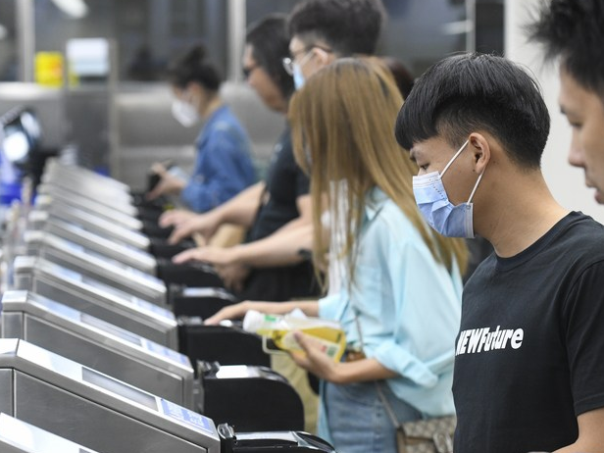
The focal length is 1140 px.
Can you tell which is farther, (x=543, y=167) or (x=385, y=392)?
(x=543, y=167)

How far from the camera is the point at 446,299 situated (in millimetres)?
2222

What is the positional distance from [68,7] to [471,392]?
9.22 metres

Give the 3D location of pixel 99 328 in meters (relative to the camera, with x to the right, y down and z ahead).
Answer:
(-0.37, 0.19, 2.09)

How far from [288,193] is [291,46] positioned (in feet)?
1.55

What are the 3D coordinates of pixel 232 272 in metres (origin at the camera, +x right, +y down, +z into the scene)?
(-0.22, 0.14, 3.58)

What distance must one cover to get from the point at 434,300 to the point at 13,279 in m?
1.06

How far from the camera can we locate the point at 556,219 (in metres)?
1.55

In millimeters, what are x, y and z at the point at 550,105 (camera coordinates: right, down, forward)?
(860, -419, 3945)

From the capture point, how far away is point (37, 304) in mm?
2065

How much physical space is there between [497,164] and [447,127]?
0.09m

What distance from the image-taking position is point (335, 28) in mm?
3198

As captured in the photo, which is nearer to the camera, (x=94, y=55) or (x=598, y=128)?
(x=598, y=128)

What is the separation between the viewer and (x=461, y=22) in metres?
10.1

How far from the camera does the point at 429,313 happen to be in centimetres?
221

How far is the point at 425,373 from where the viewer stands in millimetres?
2222

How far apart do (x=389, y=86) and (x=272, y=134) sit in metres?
7.30

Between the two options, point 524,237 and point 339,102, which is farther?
point 339,102

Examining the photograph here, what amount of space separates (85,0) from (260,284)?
727 cm

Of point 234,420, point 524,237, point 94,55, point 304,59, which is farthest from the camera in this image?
point 94,55

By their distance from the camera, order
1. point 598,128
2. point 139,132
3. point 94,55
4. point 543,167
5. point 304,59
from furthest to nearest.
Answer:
point 139,132, point 94,55, point 543,167, point 304,59, point 598,128

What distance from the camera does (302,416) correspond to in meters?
2.11

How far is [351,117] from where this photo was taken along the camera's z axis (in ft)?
7.63
